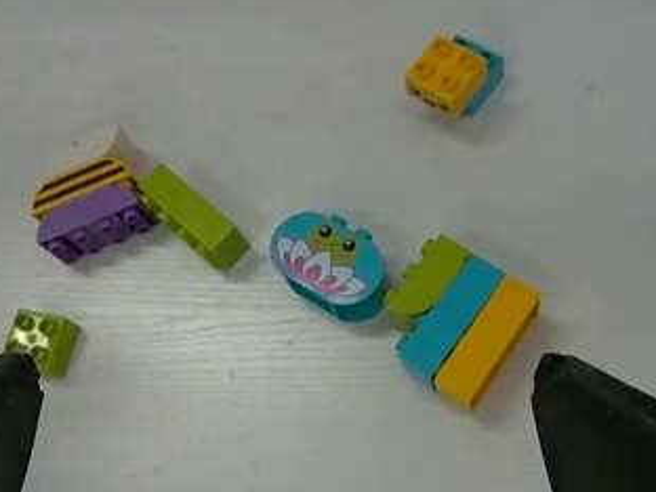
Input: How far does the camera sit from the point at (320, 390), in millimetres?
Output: Estimated at 428 millimetres.
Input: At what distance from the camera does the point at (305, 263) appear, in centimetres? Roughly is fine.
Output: Depth: 42 centimetres.
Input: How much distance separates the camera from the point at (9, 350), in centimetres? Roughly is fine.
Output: Roughly 45 centimetres.
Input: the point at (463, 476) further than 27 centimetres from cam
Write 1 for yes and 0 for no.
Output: 1
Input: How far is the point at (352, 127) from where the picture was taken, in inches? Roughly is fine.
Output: 19 inches from the camera.
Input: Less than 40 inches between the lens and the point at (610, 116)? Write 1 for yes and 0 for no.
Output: 1
